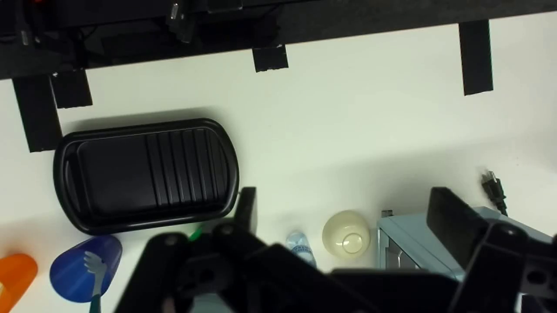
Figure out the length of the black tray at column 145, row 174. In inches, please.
10.1 in
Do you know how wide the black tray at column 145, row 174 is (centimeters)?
15.3 cm
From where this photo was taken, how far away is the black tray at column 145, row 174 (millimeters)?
486 mm
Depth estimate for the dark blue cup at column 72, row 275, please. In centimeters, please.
45.7 cm
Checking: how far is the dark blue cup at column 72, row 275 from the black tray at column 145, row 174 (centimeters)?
17.4 cm
